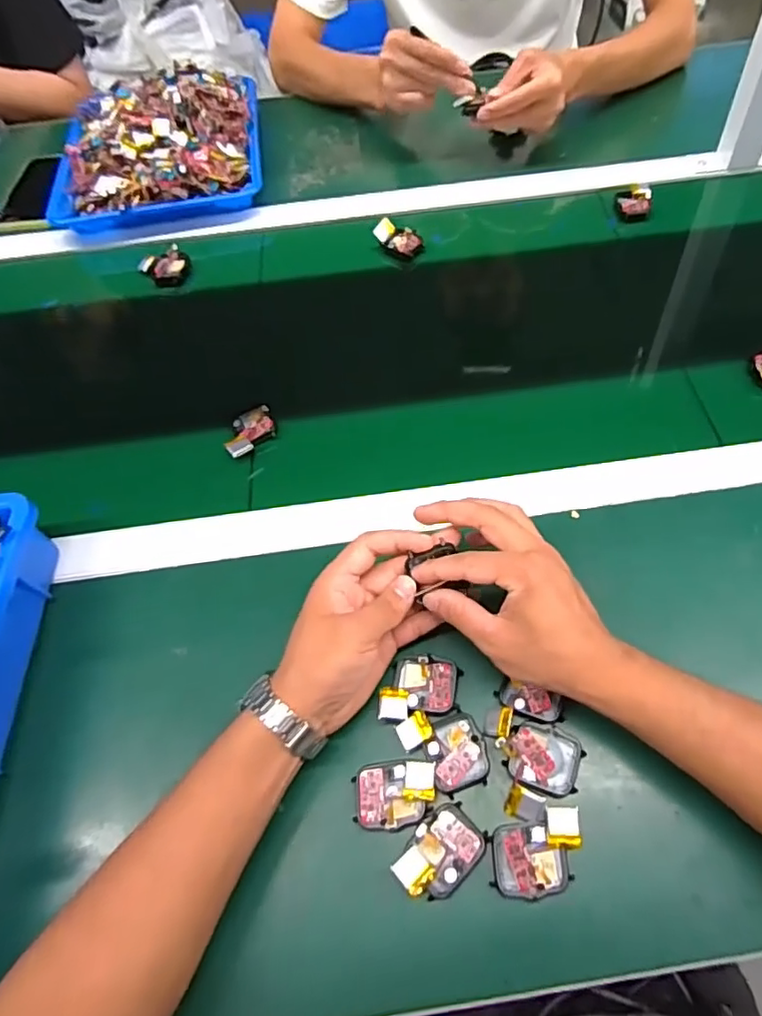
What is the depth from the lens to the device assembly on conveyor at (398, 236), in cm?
64.8
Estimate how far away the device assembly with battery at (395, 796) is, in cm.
35.7
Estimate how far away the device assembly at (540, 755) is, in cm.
37.0
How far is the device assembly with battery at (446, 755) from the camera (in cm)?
37.5
